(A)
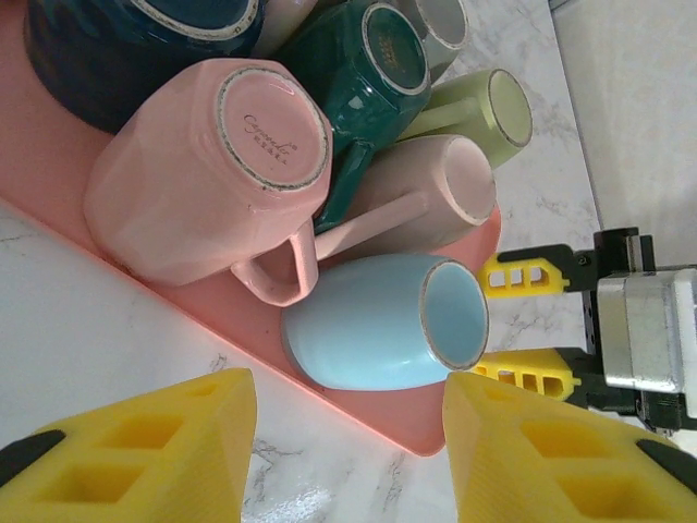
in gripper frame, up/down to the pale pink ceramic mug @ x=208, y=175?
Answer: Looks like 2.8 cm up.
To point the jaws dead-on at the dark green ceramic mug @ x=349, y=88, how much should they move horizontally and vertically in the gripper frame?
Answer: Move 0.3 cm to the left and 4.4 cm up to align with the dark green ceramic mug @ x=349, y=88.
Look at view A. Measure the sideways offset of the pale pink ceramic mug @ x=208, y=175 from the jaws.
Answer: Probably 4.8 cm to the left.
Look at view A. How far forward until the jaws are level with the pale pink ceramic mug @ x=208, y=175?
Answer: About 6.6 cm.
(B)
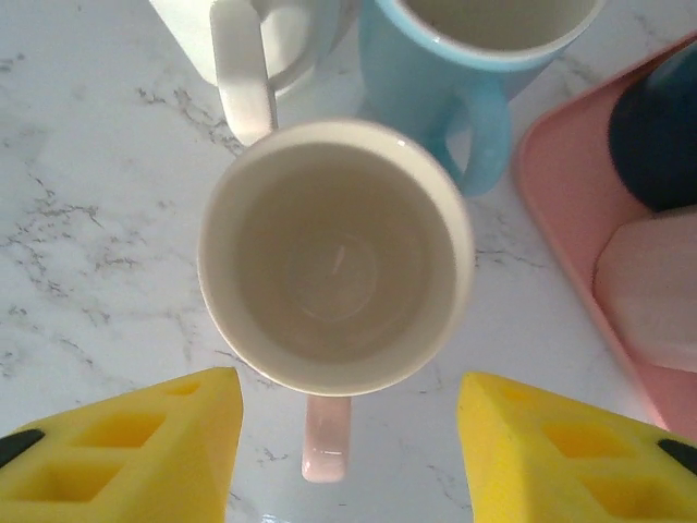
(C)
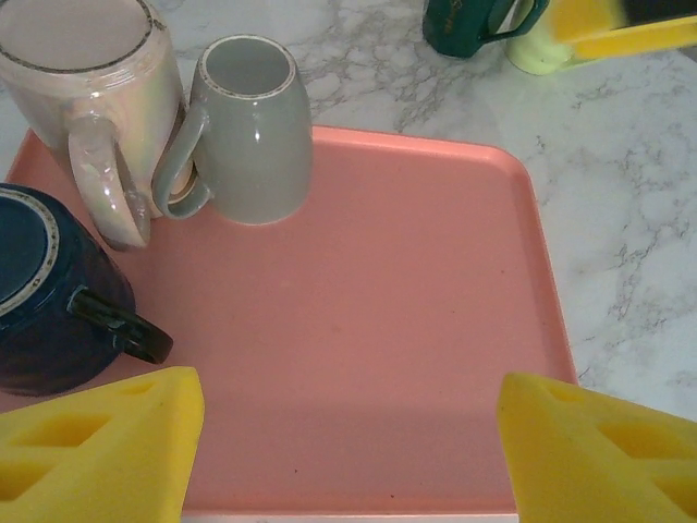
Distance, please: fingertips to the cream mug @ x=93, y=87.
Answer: roughly 19.3 cm
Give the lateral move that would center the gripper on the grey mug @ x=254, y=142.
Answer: Looks like 5.6 cm to the left.
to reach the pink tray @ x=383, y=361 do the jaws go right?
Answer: yes
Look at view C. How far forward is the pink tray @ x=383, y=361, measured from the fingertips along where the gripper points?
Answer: Close to 13.7 cm.
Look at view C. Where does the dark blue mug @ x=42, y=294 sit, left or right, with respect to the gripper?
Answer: Hmm, left.
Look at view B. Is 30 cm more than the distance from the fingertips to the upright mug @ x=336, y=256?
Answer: yes
